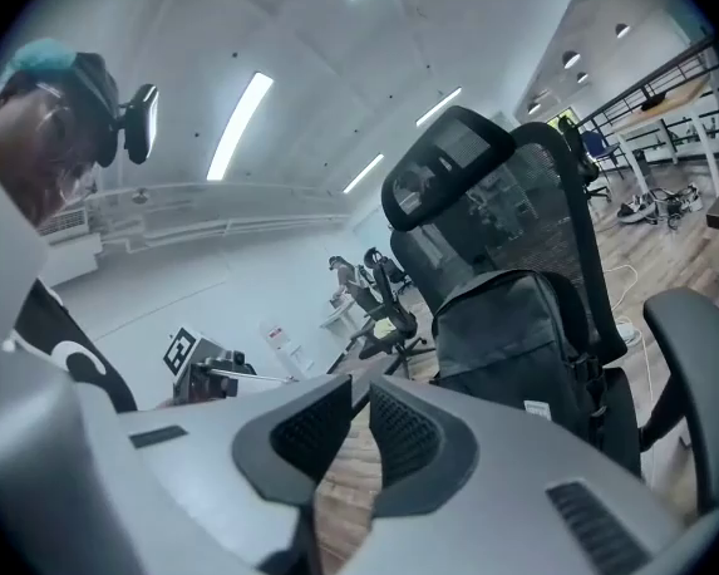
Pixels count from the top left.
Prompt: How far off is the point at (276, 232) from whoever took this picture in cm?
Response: 362 centimetres

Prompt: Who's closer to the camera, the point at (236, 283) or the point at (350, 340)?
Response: the point at (236, 283)

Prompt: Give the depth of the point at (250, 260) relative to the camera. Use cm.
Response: 297 centimetres

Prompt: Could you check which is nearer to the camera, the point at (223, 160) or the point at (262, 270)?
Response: the point at (223, 160)

